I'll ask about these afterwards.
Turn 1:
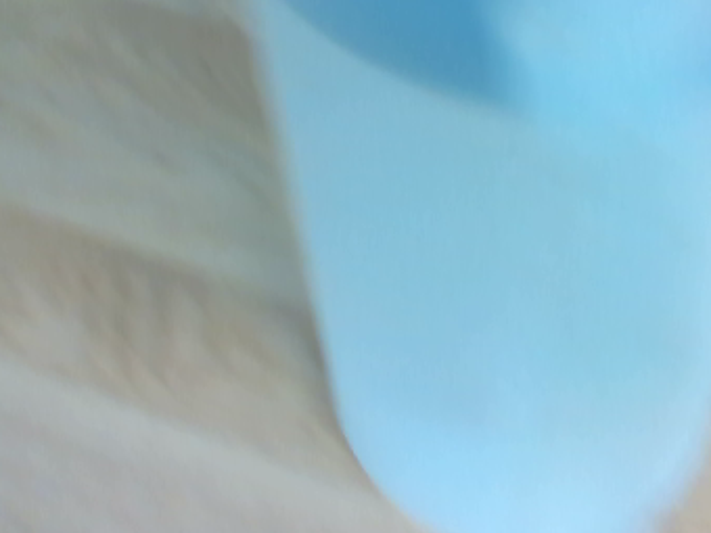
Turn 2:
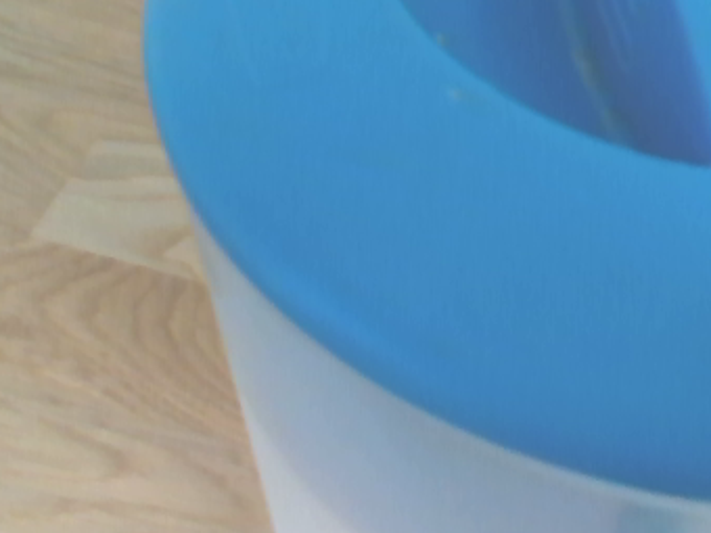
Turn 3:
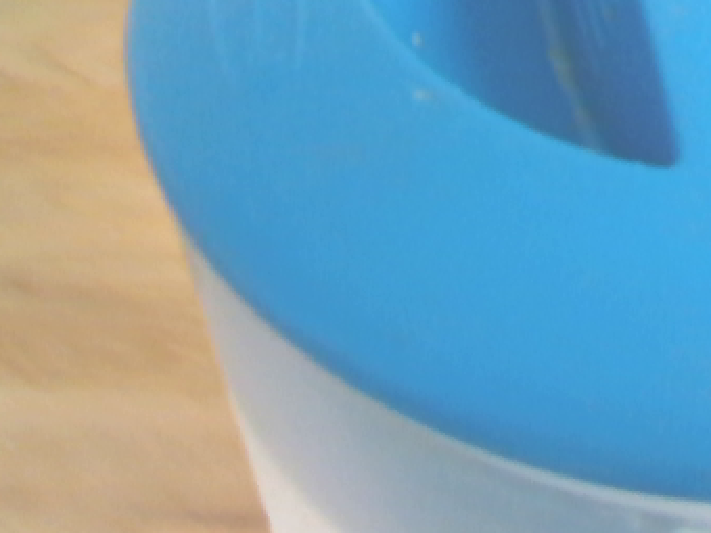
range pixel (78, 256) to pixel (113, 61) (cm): 9.9
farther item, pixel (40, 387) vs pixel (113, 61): pixel (113, 61)
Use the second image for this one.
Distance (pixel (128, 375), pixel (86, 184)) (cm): 7.5
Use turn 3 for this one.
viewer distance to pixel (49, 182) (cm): 52.6
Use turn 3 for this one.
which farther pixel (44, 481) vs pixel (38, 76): pixel (38, 76)
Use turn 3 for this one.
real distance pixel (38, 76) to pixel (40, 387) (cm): 14.8
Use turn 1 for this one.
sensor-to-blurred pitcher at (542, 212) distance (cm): 21.9
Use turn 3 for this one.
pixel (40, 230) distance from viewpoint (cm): 51.4
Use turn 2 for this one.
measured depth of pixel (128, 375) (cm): 37.8
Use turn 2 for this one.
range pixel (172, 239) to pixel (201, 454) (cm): 7.7
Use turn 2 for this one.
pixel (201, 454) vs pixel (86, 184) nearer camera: pixel (201, 454)
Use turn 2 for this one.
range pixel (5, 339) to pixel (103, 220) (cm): 5.0
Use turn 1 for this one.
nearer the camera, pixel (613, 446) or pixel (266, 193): pixel (613, 446)
